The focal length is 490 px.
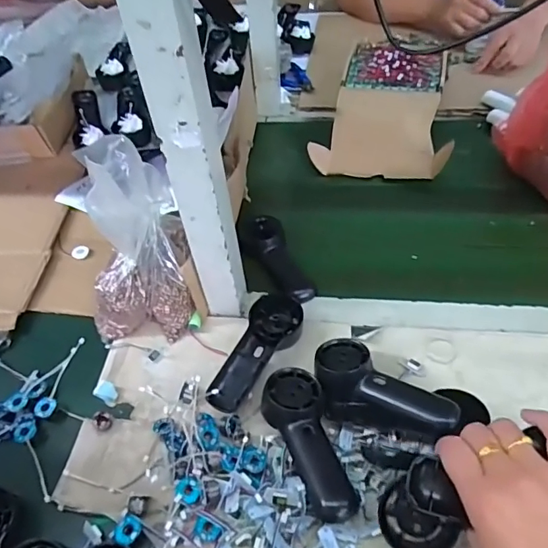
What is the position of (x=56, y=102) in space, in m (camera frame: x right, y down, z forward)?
(-0.373, -0.294, 0.841)

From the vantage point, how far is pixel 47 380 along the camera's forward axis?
0.550m

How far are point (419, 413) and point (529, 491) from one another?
0.125 metres

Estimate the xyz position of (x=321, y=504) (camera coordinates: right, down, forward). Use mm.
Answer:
(41, 196, 418)

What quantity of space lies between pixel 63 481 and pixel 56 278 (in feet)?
0.953

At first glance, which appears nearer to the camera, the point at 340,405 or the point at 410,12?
the point at 340,405

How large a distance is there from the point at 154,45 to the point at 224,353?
31.8 cm

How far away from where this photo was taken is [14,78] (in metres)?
0.865

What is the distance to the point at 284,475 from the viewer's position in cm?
45.1

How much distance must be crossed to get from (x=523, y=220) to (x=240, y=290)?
0.410m

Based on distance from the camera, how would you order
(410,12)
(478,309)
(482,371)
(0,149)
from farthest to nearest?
(410,12) → (0,149) → (478,309) → (482,371)

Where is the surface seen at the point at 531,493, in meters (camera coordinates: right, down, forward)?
(0.174, 0.148, 0.333)

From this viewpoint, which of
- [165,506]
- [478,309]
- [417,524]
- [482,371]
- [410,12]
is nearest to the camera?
[417,524]

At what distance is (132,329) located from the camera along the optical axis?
59.2 centimetres

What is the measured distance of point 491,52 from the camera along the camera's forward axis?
0.903m

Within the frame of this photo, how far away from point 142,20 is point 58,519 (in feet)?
1.432

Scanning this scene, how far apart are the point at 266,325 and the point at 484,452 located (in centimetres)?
26.7

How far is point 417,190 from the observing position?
2.416 feet

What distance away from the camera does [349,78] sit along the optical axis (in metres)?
0.844

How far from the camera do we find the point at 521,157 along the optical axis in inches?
27.89

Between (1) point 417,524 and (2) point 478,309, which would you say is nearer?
(1) point 417,524

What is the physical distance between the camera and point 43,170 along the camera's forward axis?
82.2 cm

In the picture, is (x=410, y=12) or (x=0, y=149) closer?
(x=0, y=149)
